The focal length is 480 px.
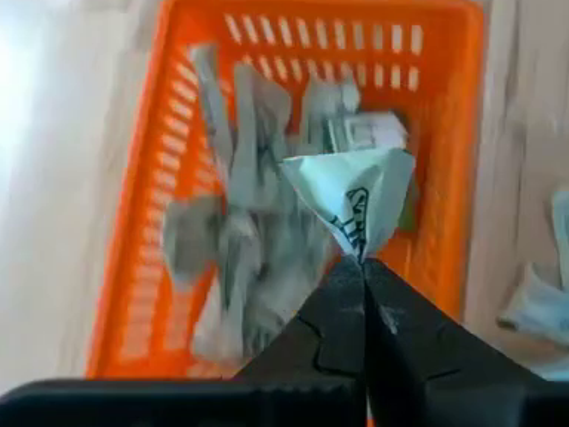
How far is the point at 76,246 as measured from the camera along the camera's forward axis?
0.231m

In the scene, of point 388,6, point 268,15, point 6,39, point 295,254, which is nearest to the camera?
point 388,6

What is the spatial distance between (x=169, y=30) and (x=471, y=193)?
13.2 centimetres

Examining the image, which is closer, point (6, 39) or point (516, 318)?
point (516, 318)

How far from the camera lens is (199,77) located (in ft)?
0.603

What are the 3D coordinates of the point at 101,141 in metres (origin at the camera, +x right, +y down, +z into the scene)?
(-0.087, -0.035, 0.235)

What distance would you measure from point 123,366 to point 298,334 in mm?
120

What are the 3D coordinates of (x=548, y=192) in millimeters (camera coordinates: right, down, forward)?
(106, -9, 183)

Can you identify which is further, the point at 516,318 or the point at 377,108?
the point at 377,108

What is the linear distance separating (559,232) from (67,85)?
235mm

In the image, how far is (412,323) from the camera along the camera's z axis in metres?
0.074

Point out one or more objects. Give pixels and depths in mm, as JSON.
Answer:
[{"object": "orange bin", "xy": [445, 33], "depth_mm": 156}]

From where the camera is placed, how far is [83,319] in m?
0.224

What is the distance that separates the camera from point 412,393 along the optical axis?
0.064 meters

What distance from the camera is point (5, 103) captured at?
9.92 inches

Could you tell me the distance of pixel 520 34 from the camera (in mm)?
194

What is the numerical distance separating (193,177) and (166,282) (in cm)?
4.3

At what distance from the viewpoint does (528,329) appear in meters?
0.178
